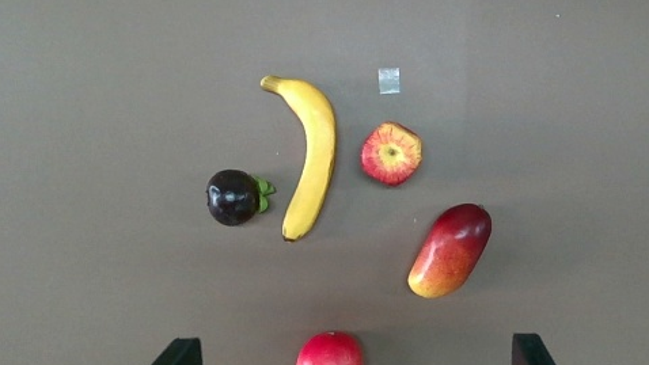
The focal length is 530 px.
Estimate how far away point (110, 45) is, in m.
0.610
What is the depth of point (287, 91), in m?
0.598
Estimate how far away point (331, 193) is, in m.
0.625
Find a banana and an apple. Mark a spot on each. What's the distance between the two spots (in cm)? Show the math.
Banana: at (311, 158), depth: about 59.5 cm
Apple: at (391, 154), depth: about 55.9 cm
Gap across the image: about 9.1 cm
Depth gap = 59.5 - 55.9 = 3.6 cm
Distance = sqrt(gap across the image^2 + depth gap^2) = sqrt(9.1^2 + 3.6^2) = 9.8 cm
